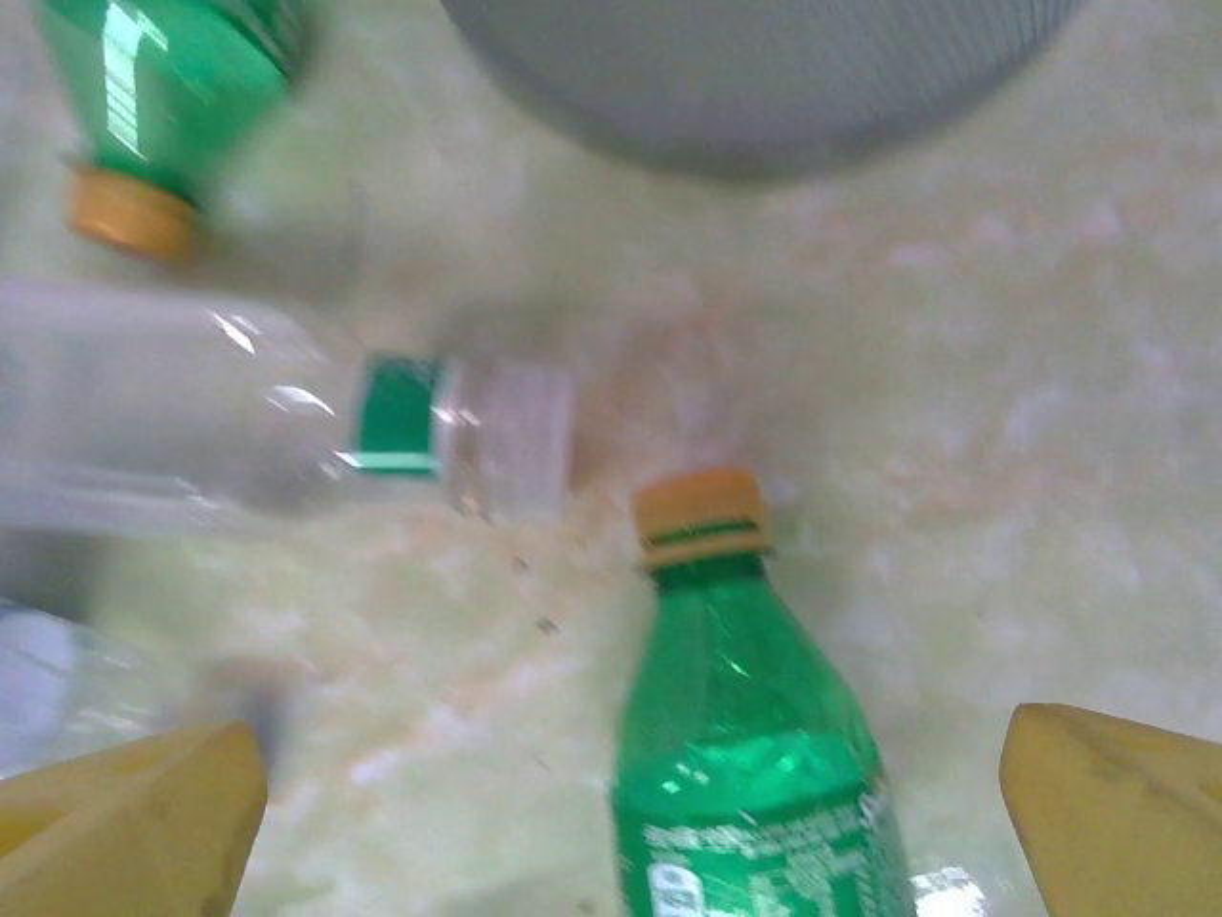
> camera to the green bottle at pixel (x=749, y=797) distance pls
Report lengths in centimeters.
13.5 centimeters.
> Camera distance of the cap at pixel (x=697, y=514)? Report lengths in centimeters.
17.3 centimeters.
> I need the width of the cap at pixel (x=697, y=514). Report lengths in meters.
0.030 meters.
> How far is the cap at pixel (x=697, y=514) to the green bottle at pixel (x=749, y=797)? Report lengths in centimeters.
6.2 centimeters.
